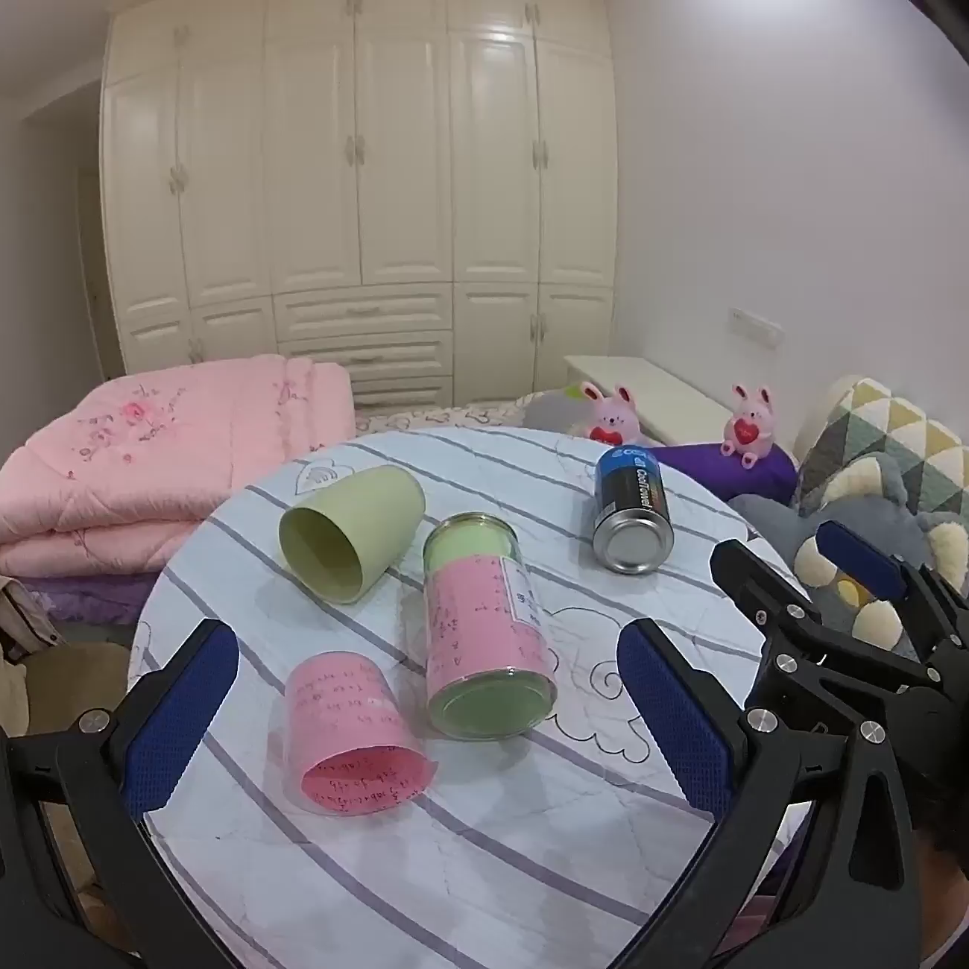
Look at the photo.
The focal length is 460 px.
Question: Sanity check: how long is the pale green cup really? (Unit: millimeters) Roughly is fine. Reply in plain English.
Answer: It comes to about 120 mm.

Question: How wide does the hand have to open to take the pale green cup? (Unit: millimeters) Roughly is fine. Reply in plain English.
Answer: The pale green cup: about 75 mm.

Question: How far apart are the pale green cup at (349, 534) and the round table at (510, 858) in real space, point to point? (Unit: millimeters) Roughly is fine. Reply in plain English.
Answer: The distance is about 214 mm.

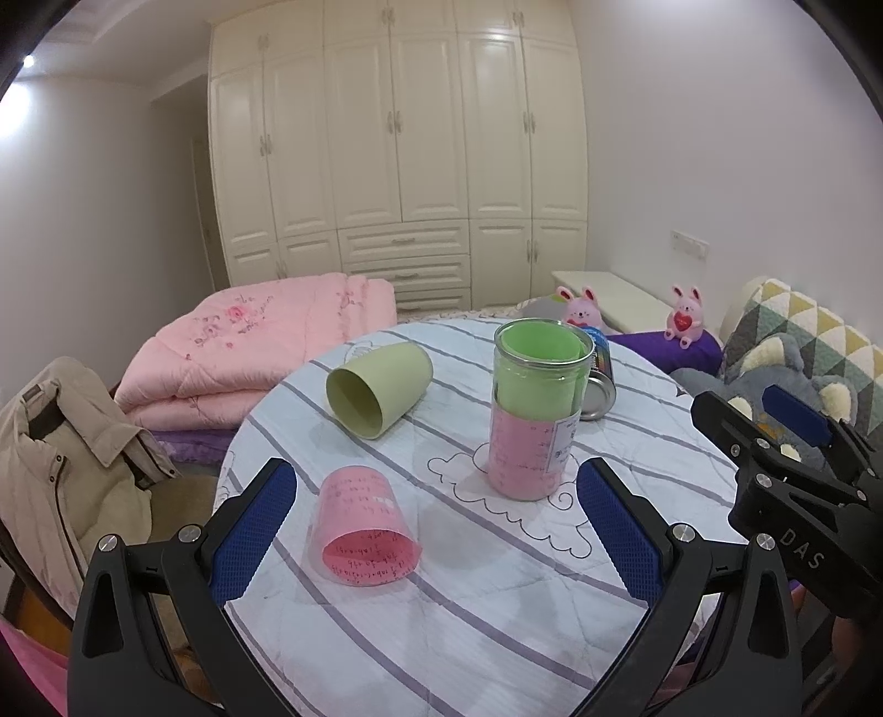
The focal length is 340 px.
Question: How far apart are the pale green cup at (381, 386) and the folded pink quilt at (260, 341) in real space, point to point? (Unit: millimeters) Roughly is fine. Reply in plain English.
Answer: The distance is about 775 mm.

